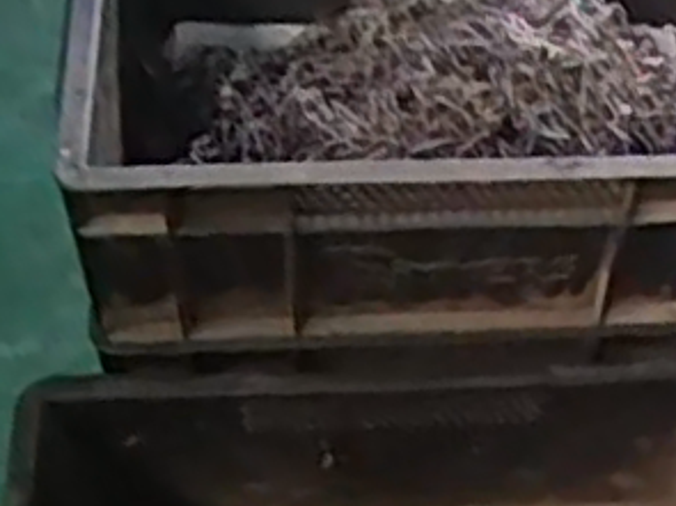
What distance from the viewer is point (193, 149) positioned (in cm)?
69.6

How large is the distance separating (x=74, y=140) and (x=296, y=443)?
18.2cm

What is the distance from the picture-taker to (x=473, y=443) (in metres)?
0.671

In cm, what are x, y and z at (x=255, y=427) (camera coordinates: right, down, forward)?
(-3.9, 8.2, 65.1)

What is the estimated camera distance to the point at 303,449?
26.33 inches

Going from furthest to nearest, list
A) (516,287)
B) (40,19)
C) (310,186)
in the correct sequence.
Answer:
(40,19), (516,287), (310,186)

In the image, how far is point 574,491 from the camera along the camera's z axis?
2.364ft

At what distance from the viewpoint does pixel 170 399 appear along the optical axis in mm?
629

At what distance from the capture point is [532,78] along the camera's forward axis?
25.08 inches

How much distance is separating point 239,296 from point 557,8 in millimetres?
206

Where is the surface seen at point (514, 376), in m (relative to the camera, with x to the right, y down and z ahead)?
(0.083, 0.058, 0.645)

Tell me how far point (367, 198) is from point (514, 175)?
64 millimetres

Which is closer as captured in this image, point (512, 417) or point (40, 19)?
point (512, 417)

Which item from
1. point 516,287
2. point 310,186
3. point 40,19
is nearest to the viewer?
point 310,186

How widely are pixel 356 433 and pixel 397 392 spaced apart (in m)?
0.034

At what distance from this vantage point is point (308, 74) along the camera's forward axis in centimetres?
71.0

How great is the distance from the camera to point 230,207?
588 mm

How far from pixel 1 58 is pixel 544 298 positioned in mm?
591

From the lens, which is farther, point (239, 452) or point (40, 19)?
point (40, 19)

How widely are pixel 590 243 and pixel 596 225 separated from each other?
1.5 centimetres

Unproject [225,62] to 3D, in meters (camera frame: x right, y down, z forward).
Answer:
(-0.060, -0.103, 0.756)

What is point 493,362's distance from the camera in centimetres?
65.3
